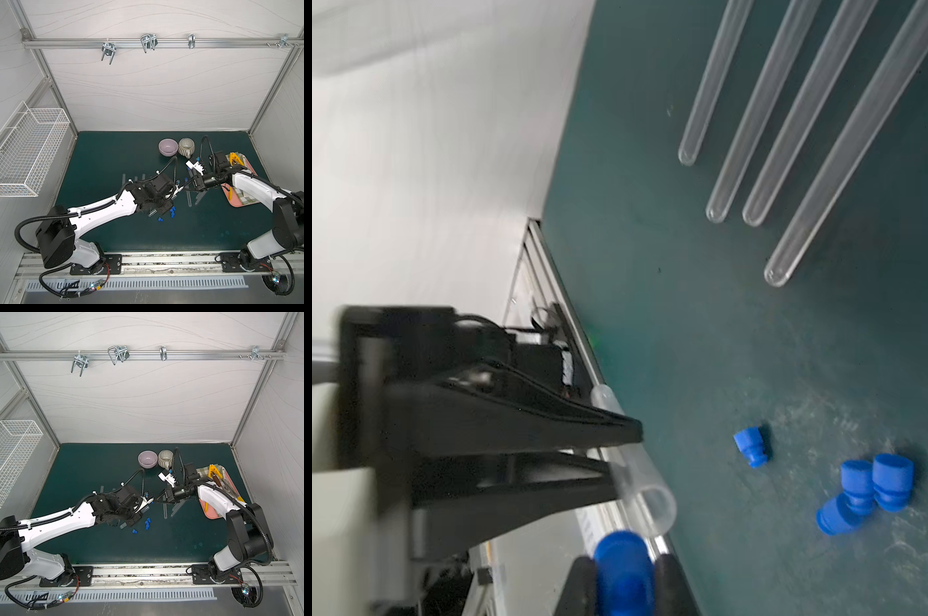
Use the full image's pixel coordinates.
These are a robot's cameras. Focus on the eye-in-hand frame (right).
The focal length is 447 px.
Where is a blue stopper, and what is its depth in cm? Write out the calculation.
Position in the image: (626, 596)
Endpoints: (598, 598), (653, 593)
Size in the image = √((653 - 598)² + (598 - 593)²) = 55 px
Actual size ≈ 1.1 cm
Distance from the camera = focal length · actual size / size in the image = 447 · 1.1 / 55 = 8.9 cm
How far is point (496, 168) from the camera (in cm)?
66.6
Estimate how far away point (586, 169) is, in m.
0.552
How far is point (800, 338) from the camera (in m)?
0.256
